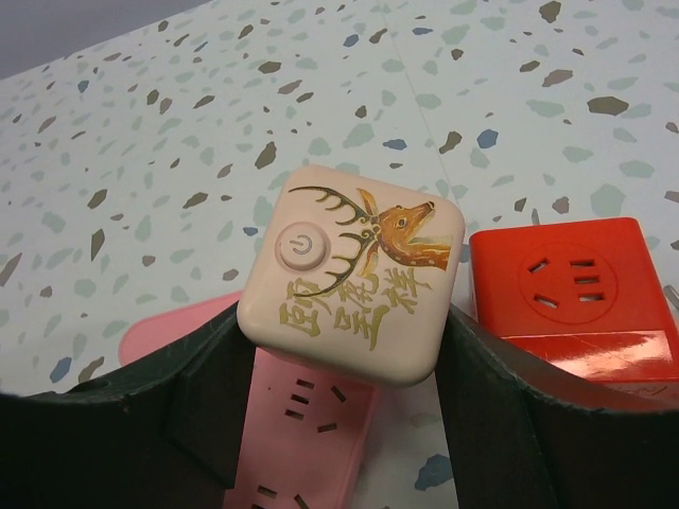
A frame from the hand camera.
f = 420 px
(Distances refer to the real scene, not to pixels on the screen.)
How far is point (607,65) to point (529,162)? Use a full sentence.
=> Point (607,65) and point (529,162) are 3.6 inches apart.
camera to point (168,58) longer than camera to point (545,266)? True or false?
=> true
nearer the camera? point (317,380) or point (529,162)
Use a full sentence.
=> Of point (317,380) and point (529,162), the lower depth value goes to point (317,380).
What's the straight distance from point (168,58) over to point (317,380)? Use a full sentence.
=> The vector from point (168,58) to point (317,380) has a length of 14.5 inches.
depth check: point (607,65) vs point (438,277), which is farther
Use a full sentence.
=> As for point (607,65) and point (438,277), the farther away is point (607,65).
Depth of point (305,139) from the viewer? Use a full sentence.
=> The range from the camera to point (305,139) is 11.6 inches.
